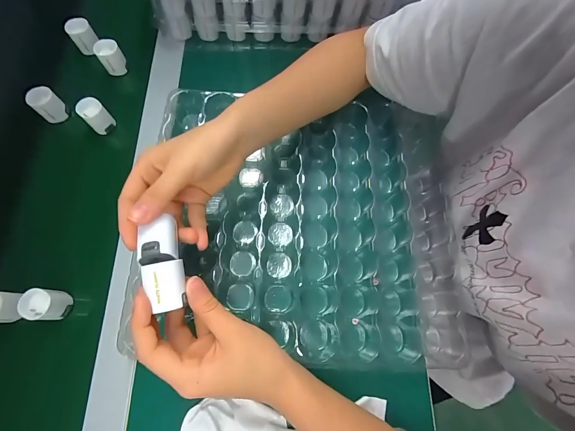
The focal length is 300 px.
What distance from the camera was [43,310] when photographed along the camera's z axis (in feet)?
0.992

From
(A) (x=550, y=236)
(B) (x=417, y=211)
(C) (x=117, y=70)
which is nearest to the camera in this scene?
(A) (x=550, y=236)

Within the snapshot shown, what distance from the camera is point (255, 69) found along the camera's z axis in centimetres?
46.8

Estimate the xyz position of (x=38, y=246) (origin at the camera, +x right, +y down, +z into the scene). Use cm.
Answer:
(-35.1, 4.4, 42.3)

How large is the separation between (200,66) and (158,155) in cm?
27.3

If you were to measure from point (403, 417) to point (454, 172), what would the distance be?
0.851ft

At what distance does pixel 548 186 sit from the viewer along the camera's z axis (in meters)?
0.230

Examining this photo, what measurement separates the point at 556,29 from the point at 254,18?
1.106 feet

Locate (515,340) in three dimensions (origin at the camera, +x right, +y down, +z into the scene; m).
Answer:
(0.194, 0.106, 0.255)

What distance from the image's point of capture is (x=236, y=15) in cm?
39.4

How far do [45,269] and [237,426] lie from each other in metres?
0.353

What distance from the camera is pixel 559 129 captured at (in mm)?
212

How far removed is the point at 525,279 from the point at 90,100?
49.9cm

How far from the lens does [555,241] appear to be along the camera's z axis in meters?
0.228

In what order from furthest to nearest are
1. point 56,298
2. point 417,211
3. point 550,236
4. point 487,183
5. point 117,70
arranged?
point 117,70
point 417,211
point 56,298
point 487,183
point 550,236

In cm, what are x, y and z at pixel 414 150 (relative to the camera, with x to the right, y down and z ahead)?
(16.4, -8.4, 38.8)

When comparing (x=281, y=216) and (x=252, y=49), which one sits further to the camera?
(x=252, y=49)

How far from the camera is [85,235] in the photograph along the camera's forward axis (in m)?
0.446

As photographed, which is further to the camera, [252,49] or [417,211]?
[252,49]

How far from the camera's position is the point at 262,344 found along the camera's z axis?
23.2 centimetres

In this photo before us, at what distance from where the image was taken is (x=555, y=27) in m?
0.190

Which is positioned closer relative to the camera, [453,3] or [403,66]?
[453,3]

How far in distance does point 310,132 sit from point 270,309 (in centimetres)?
21.4
